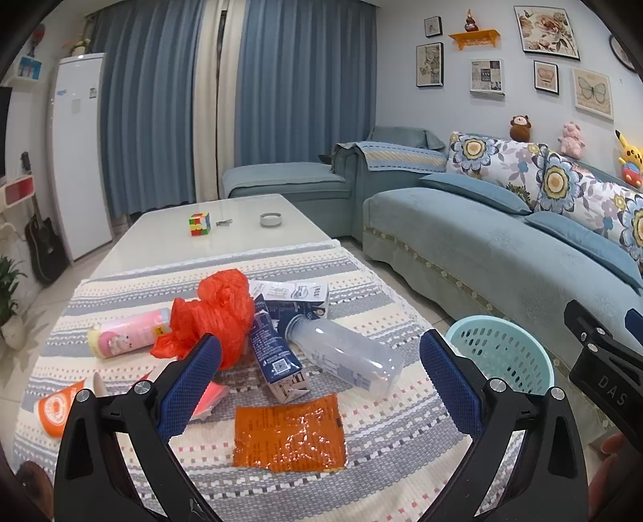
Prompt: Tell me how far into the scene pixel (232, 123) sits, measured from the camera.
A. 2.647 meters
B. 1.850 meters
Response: B. 1.850 meters

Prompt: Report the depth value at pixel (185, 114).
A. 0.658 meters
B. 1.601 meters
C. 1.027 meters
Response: B. 1.601 meters

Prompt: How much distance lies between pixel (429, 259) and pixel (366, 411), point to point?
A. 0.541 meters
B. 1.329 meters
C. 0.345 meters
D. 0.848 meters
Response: D. 0.848 meters

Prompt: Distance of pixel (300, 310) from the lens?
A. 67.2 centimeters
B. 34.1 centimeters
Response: B. 34.1 centimeters

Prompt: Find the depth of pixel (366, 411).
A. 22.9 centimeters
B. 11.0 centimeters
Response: A. 22.9 centimeters

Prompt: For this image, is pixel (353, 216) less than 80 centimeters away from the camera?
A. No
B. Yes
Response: A. No

